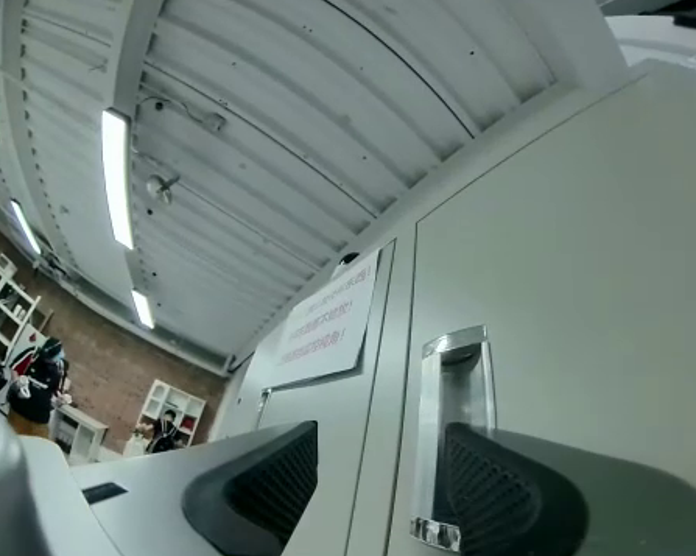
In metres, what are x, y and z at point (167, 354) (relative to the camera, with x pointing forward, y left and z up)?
(3.811, 3.460, -1.319)

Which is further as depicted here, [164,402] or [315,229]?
[164,402]

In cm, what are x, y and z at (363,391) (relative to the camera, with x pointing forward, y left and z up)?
(15.7, -1.0, -8.2)

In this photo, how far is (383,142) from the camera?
3.814ft

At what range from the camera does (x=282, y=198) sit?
60.76 inches

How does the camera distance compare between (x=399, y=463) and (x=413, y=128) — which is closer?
(x=399, y=463)

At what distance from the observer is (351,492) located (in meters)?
0.11

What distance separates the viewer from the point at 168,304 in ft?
10.32

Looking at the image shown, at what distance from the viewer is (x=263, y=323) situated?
290.7 centimetres

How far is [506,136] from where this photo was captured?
81.8 centimetres

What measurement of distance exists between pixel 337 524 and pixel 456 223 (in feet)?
0.77

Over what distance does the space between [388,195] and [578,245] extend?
1.38 meters

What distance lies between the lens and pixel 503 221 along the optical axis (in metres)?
0.14

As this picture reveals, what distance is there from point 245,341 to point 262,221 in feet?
8.19

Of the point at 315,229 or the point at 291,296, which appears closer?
the point at 315,229

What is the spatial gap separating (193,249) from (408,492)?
2.57 m

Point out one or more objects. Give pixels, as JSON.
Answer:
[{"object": "recessed metal handle", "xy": [432, 418]}]

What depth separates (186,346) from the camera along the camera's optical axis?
393.2cm
